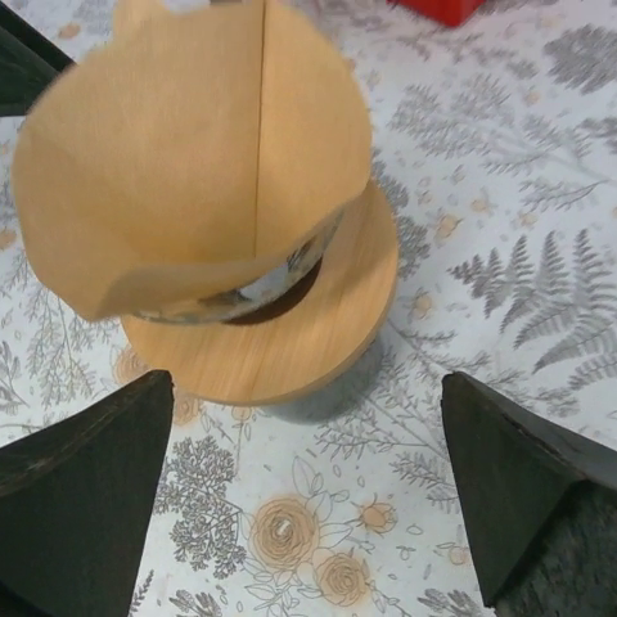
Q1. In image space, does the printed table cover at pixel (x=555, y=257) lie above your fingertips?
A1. yes

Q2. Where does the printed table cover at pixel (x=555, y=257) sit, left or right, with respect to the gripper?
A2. right

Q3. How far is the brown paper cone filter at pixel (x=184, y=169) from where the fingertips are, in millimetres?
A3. around 101 mm

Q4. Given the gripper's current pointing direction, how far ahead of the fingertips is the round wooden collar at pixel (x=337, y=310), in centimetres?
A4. around 5.6 cm

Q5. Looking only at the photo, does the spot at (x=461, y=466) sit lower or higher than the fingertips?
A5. lower

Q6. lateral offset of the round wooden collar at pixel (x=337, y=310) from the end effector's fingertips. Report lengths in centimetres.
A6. right 1.2 cm

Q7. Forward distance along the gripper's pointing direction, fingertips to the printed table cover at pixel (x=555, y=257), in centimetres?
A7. around 17.1 cm

